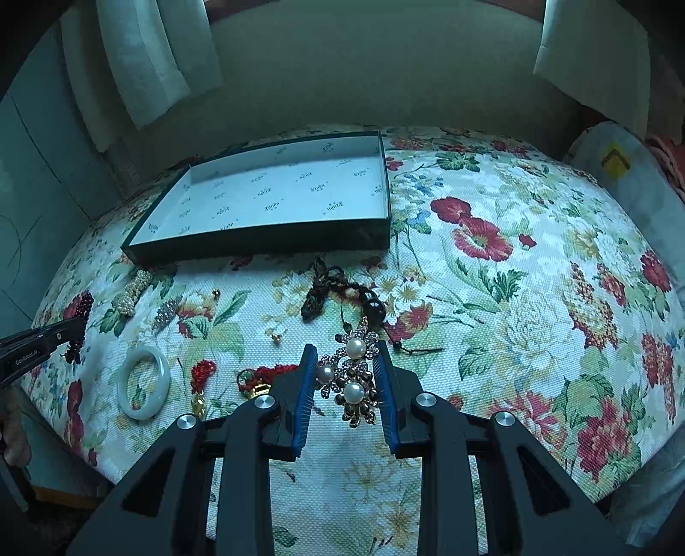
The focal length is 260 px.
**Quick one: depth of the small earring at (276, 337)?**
0.184 m

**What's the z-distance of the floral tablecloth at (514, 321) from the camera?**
0.173 m

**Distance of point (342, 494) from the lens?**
0.119 m

